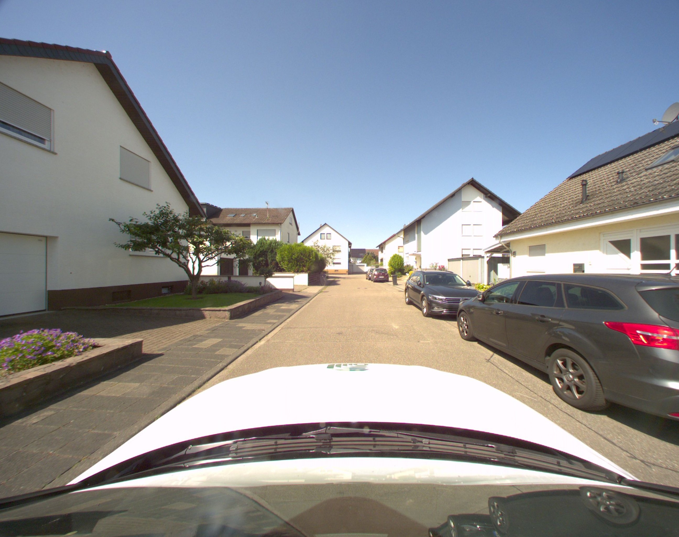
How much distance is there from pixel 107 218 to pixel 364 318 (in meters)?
9.59

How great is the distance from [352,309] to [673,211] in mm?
9410

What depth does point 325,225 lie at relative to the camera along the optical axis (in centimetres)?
5711

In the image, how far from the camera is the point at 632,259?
26.9 ft

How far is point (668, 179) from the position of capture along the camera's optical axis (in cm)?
730

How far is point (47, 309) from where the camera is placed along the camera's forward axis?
744 centimetres

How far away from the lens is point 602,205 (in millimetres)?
8666

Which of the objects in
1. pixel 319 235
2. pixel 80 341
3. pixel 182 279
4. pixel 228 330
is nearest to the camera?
pixel 80 341

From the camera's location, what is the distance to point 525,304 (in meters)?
3.73

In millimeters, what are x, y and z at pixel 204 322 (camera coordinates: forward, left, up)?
(6945, 3821, -1502)

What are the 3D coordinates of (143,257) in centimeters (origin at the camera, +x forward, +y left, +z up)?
(1051, 832, 39)

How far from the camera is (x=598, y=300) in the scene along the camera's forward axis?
9.63 feet

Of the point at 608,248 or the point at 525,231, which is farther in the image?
the point at 525,231

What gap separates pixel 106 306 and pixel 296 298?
700 centimetres

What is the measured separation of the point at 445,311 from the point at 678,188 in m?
6.65

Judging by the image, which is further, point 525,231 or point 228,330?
point 525,231

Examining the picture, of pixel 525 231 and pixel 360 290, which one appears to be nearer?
pixel 525 231

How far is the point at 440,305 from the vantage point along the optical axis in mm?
7508

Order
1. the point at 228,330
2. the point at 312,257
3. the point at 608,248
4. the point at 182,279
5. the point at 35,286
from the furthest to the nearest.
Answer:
the point at 312,257, the point at 182,279, the point at 608,248, the point at 35,286, the point at 228,330

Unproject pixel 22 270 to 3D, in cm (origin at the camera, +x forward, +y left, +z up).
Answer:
(688, 872, -10)

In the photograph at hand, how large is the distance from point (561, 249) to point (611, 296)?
10.4 m

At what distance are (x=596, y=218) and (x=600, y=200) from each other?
115 centimetres

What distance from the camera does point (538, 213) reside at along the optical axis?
12.5m
